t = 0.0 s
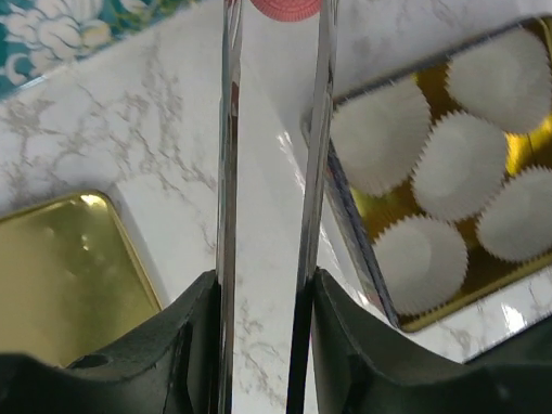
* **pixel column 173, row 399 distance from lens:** 7 centimeters
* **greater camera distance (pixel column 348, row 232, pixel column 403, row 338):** pixel column 348, row 232
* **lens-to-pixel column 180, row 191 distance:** 30 centimeters
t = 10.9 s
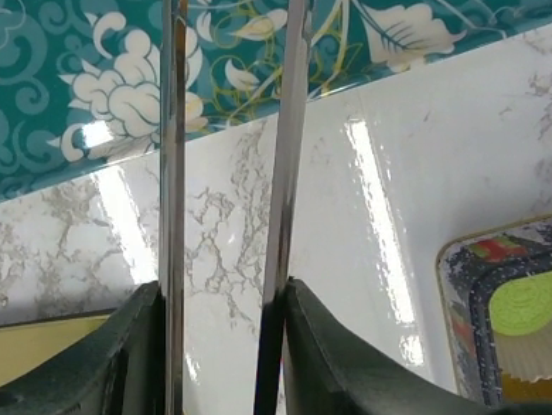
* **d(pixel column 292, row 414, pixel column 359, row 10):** 19 centimeters
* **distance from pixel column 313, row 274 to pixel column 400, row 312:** 5 centimeters
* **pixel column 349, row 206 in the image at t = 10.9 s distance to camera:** 28 centimeters
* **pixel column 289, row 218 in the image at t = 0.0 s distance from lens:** 32 centimeters
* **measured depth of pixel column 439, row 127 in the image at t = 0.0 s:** 29 centimeters
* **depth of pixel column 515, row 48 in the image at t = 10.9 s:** 27 centimeters
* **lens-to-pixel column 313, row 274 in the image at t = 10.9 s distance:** 29 centimeters
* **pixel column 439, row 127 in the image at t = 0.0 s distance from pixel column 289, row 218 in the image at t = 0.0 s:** 12 centimeters
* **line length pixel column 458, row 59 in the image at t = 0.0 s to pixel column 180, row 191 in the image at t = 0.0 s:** 21 centimeters
